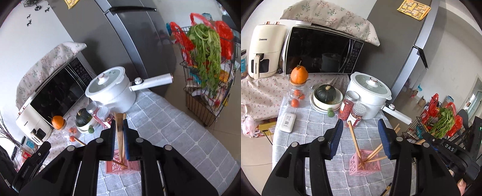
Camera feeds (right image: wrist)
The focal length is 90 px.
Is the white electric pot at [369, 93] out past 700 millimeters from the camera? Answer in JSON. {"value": false}
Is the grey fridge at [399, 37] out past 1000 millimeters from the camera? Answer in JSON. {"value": false}
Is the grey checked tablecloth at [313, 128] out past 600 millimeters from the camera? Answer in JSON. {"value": false}
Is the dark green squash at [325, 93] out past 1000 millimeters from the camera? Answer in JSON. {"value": false}
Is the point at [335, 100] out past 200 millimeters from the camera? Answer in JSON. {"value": true}
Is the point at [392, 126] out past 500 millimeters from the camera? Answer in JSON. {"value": true}
